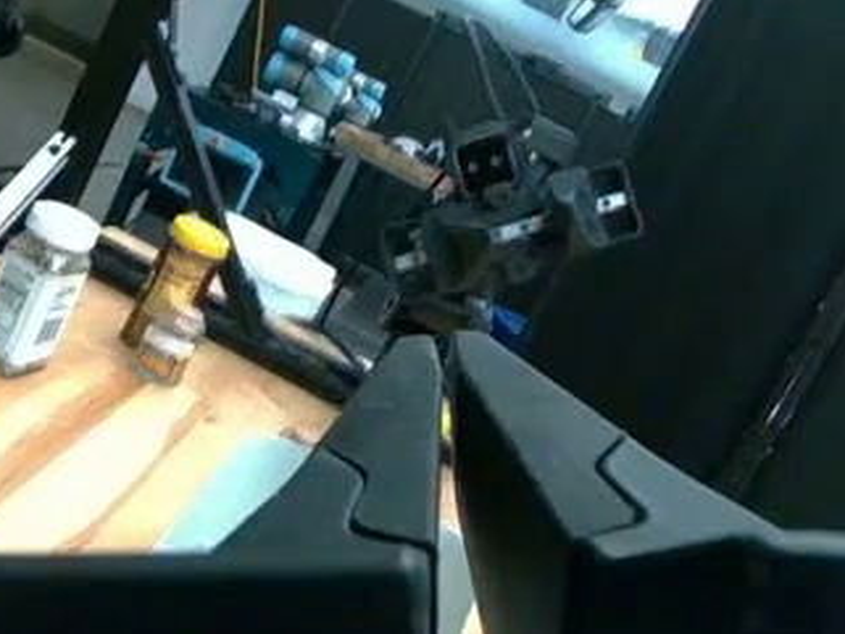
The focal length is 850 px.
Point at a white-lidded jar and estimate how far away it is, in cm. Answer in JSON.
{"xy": [40, 280], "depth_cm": 52.8}
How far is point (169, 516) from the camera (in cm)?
48.2
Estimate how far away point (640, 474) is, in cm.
6.9
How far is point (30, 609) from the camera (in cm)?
3.6
